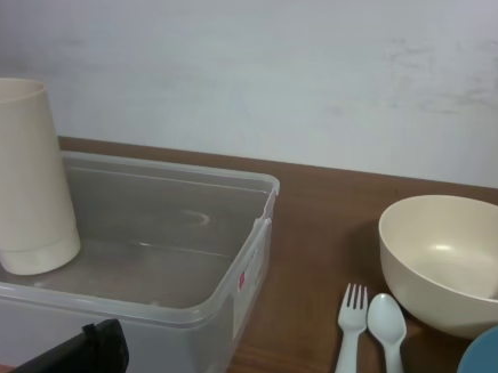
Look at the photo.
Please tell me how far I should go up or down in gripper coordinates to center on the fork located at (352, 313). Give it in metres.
0.154m down

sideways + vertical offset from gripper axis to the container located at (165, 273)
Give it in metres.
0.143m left, 0.148m down

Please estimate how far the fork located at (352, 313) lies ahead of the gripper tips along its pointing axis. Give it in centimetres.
18.8cm

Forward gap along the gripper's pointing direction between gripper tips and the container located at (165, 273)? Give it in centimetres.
23.9cm

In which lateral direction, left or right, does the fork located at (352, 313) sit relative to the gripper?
right

